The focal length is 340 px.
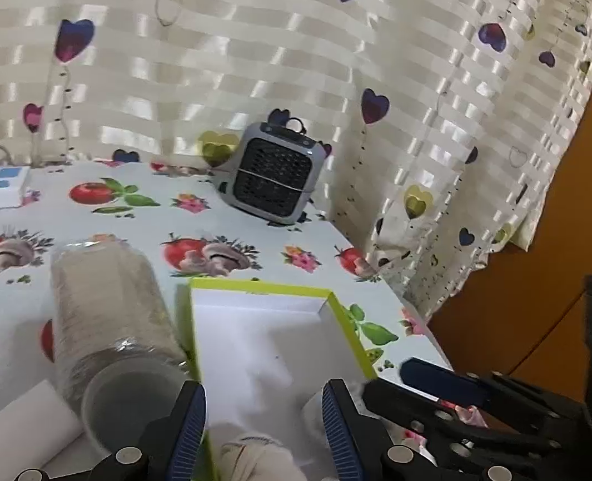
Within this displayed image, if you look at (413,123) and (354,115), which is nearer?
(413,123)

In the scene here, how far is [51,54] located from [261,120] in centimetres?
36.0

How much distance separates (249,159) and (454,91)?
440 millimetres

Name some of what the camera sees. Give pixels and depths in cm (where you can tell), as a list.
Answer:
- white roll (13,435): 13.4 cm
- grey sock (316,413)
- small grey heater (274,179): 47.3 cm
- clear jar (113,324)

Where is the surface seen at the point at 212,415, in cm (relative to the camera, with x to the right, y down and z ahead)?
(-6.0, 12.6, 22.0)

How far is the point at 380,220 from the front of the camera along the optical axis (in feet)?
2.11

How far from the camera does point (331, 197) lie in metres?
0.72

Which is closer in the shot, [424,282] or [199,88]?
[199,88]

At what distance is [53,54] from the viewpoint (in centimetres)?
33.5

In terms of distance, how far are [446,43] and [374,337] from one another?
495 millimetres

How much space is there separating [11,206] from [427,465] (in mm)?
474

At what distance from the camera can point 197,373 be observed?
216mm

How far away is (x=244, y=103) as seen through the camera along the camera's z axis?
535 mm

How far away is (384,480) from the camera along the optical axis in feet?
0.21

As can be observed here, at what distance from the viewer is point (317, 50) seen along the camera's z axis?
517 millimetres

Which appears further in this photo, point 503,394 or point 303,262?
point 303,262

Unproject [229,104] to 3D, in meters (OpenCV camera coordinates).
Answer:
(-0.103, -0.227, 0.525)

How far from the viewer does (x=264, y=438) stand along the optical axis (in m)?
0.17
